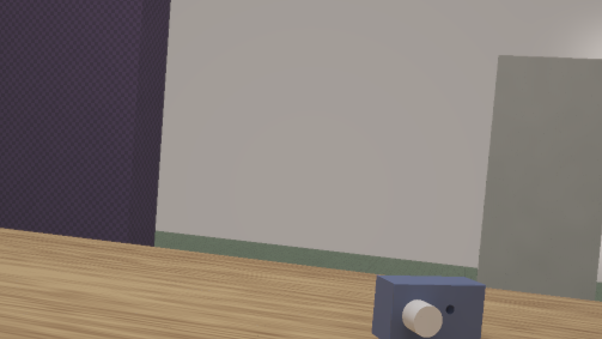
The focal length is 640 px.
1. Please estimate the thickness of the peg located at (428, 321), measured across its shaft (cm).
approx. 1.9 cm
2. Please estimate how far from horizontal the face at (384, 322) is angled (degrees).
approx. 90 degrees
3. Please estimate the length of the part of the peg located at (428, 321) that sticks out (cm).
approx. 1.5 cm
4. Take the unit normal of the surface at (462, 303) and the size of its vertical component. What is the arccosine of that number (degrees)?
approx. 90 degrees
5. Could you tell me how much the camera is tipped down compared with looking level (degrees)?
approx. 1 degree
